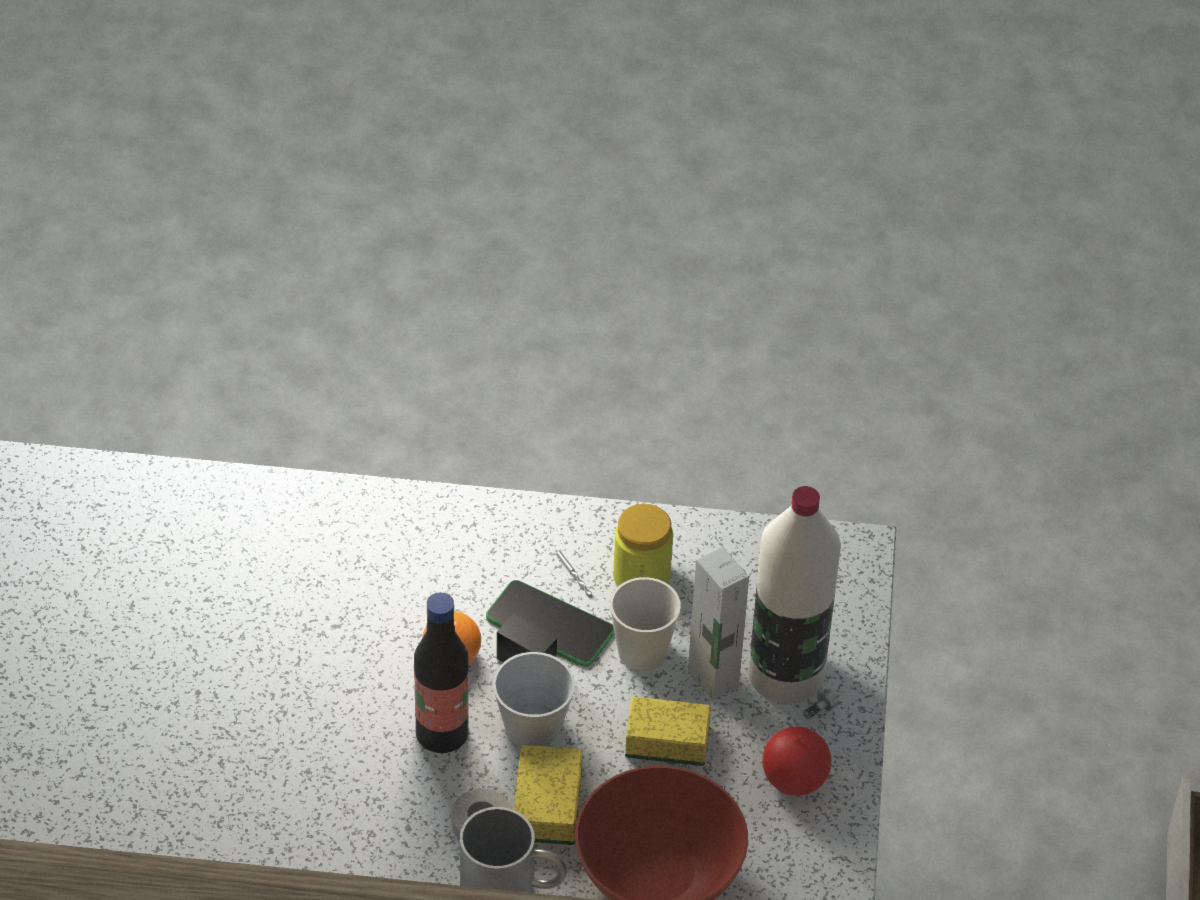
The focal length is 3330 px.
**Question:** Judge whether the bottle at (441, 680) lies more than 5 m away from the camera.
**Answer:** no

**Question:** From the camera, how far is the sponge at (667, 731)? (in meters)
**Answer:** approximately 3.73 m

**Question:** From the camera, how far is the phone at (554, 619)? (in meters)
**Answer:** approximately 3.87 m

**Question:** Which of the cup at (644, 621) and point (795, 129) is at the front, depth-wise?
**Answer:** the cup at (644, 621)

**Question:** Find which of point (399, 89) and point (143, 661) lies farther from the camera.
**Answer:** point (399, 89)

**Question:** how far is it the sponge at (667, 731) to the phone at (554, 619)
(in meters)
**Answer:** approximately 0.23 m

